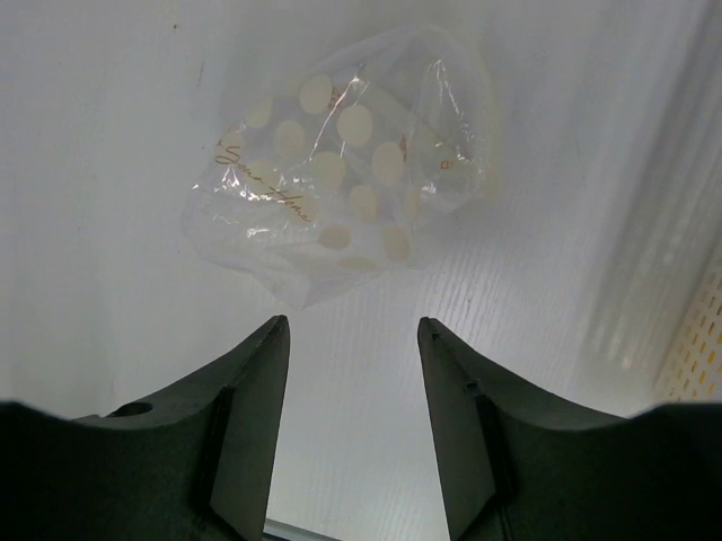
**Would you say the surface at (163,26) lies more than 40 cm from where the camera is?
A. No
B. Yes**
A.

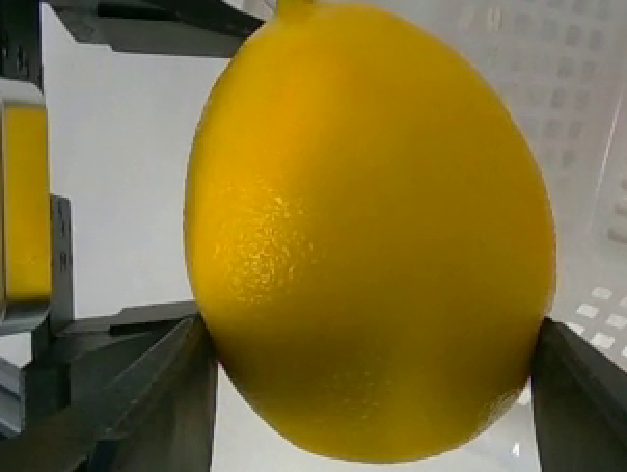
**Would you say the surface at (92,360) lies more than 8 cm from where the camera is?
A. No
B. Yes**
B.

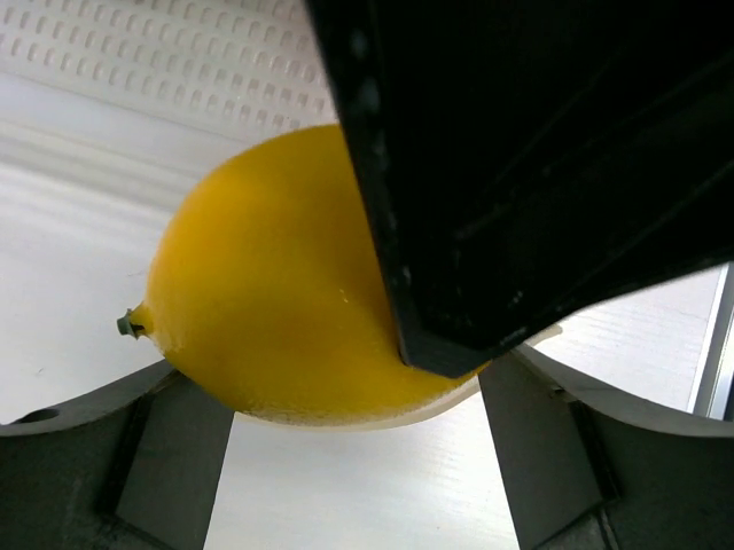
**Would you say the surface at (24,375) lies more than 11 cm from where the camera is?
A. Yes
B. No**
A.

